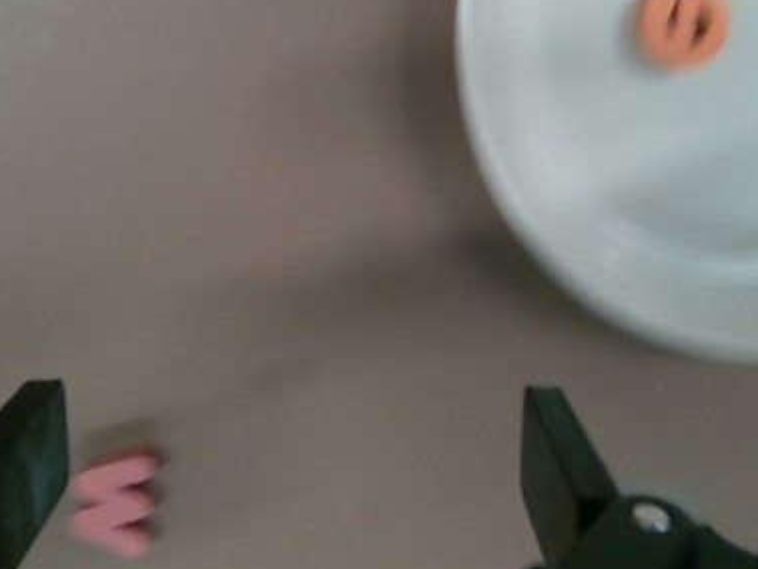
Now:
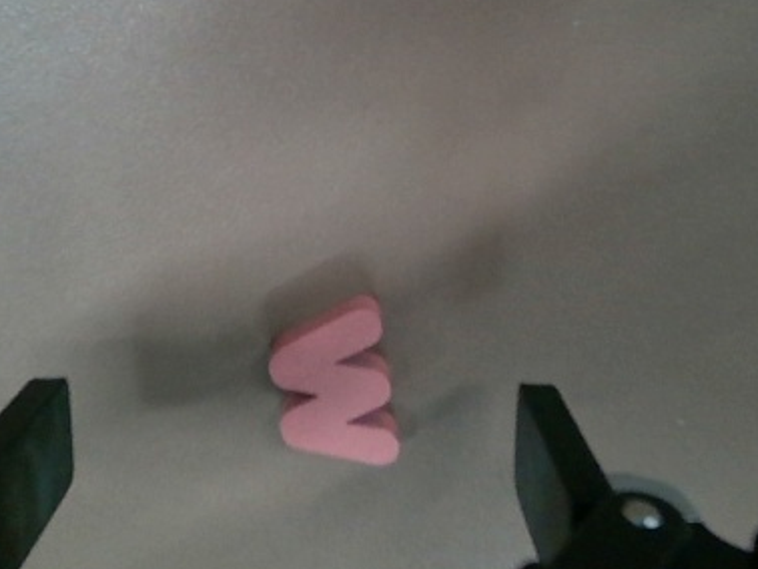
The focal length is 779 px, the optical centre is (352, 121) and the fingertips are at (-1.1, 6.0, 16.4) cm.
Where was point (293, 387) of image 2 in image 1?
[82, 498]
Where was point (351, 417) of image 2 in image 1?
[115, 525]
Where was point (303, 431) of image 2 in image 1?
[80, 528]
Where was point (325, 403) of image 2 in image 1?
[101, 513]
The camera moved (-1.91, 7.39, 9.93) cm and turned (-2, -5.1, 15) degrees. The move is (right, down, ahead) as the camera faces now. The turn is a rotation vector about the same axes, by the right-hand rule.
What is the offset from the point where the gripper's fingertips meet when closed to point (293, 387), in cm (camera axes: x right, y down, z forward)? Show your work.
Same point in image 1: (82, 498)
Lens distortion: small
Corrected for the turn = (82, 498) rotated by (2, 5.1, -15) degrees = (259, 504)
Shift in y = 504 − 387 = 117 px
Pixels from centre = 504 − 121 = 383 px
Depth = (focal length × move down − pixels from centre × move ahead) / shift = (779 × 7.39 − 383 × 9.93) / 117 = (5756.81 − 3803.19) / 117 = 1953.62 / 117 = 16.7 cm
Right of the camera = (x − centre x) × depth / focal length = (293 − 352) × 16.7 / 779 = -1.3 cm
Down from the camera = (y − centre y) × depth / focal length = (387 − 121) × 16.7 / 779 = 5.7 cm
Offset = (right, down, depth) − fingertips = (-1.3, 5.7, 16.7) − (-1.1, 6.0, 16.4) = (-0.2, -0.3, 0.3) cm
Between the fingers? yes
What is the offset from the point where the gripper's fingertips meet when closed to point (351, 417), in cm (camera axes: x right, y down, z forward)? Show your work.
Same point in image 1: (115, 525)
Lens distortion: small
Corrected for the turn = (115, 525) rotated by (2, 5.1, -15) degrees = (296, 522)
Shift in y = 522 − 417 = 105 px
Pixels from centre = 522 − 121 = 401 px
Depth = (focal length × move down − pixels from centre × move ahead) / shift = (779 × 7.39 − 401 × 9.93) / 105 = (5756.81 − 3981.93) / 105 = 1774.88 / 105 = 16.9 cm
Right of the camera = (x − centre x) × depth / focal length = (351 − 352) × 16.9 / 779 = 0.0 cm
Down from the camera = (y − centre y) × depth / focal length = (417 − 121) × 16.9 / 779 = 6.4 cm
Offset = (right, down, depth) − fingertips = (0.0, 6.4, 16.9) − (-1.1, 6.0, 16.4) = (1.1, 0.4, 0.5) cm
Between the fingers? maybe
